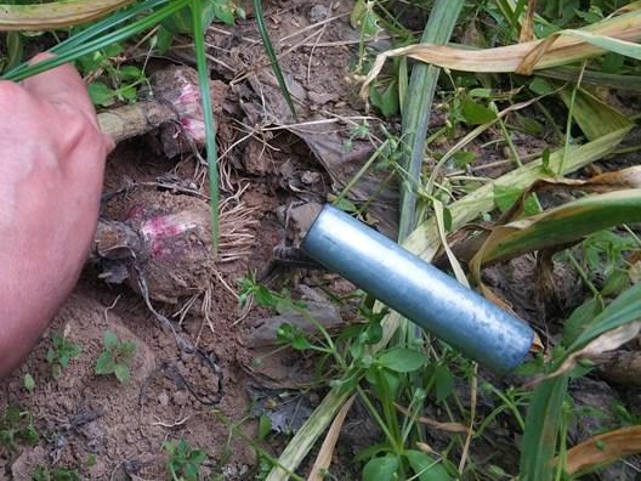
Say the depth of the yellowed leaf near (46, 10). [cm] Round it. Spell it out. -> Forty-six centimetres.
Report the depth value at the long green leaf near (449, 17). [cm] Round it. Spell it out. -> Fifty-two centimetres.
Check whether the metal tool near (417, 289) lies at a greater depth than the spot at (603, 88). True or false? -> False.
